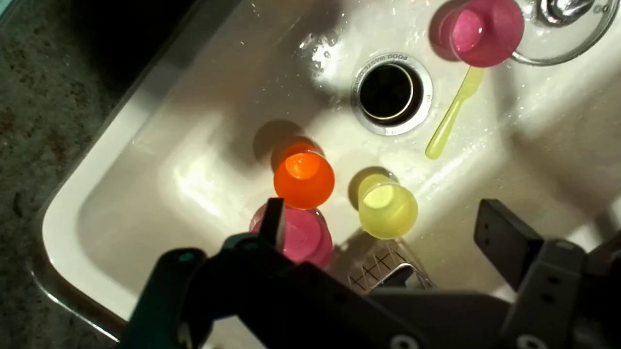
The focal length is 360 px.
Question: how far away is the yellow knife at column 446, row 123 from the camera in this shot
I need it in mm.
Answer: 506 mm.

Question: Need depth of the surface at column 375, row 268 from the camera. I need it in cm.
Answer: 50.0 cm.

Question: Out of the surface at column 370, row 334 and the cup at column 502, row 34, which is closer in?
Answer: The surface at column 370, row 334.

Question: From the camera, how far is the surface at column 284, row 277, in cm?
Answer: 9.3 cm.

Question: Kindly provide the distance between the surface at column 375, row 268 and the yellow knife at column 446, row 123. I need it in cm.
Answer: 22.8 cm.

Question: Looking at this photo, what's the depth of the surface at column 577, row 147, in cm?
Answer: 51.5 cm.

